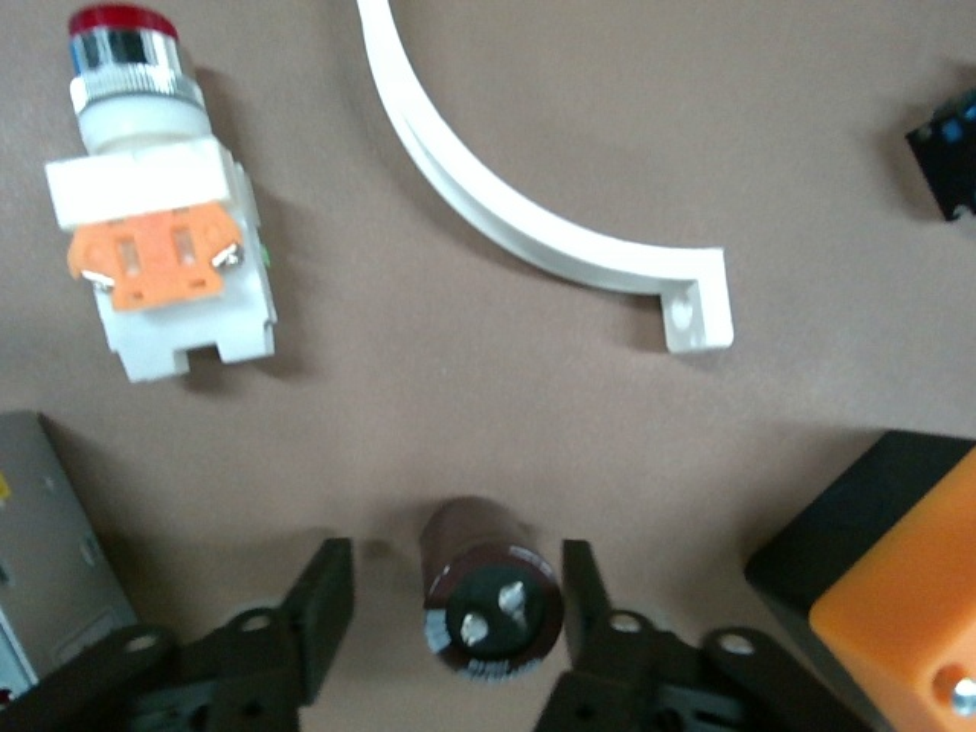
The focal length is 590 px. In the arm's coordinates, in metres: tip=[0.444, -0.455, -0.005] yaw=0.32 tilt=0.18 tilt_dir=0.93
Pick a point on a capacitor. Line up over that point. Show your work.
Capacitor: pixel (493, 598)
Going straight down, the gripper lands at: (455, 596)
Gap right in the picture ≈ 0.005 m
Gap up in the picture ≈ 0.014 m
Picture right, in the arm's axes = (cos(yaw), sin(yaw)) = (cos(0.32), sin(0.32)) = (0.949, 0.315)
Picture up, in the arm's axes = (-sin(yaw), cos(yaw)) = (-0.315, 0.949)
Move = gap right × picture right + gap up × picture up = 0.005 × (0.949, 0.315) + 0.014 × (-0.315, 0.949) = (0.000, 0.015) m
Target = tip + move = (0.444, -0.455) + (0.000, 0.015) = (0.444, -0.440) m
Length of the move = √(0.000² + 0.015²) = 0.015 m
Lined up to begin with (within 0.02 m)? 0.015 < 0.02, so yes
